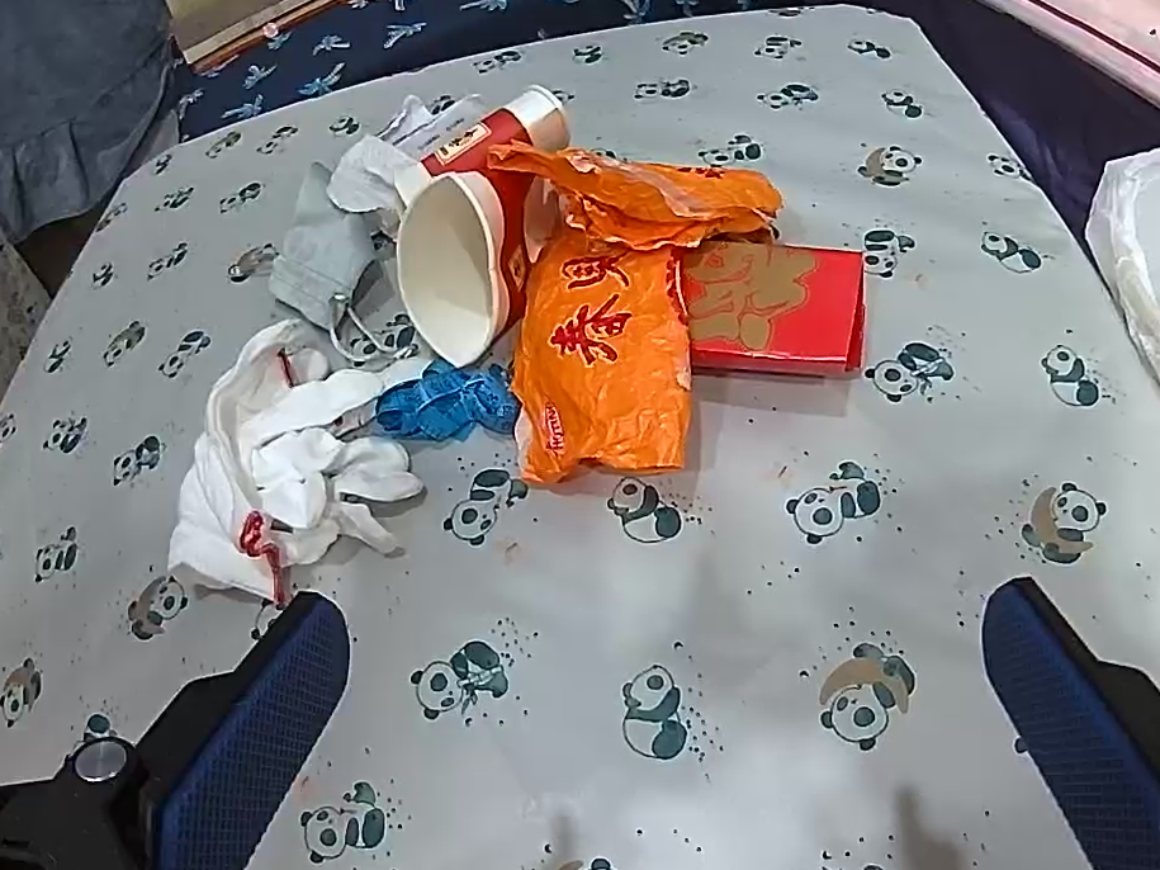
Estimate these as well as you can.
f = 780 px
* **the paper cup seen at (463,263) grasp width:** 0.057 metres
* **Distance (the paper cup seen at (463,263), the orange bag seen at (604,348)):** 0.074 metres
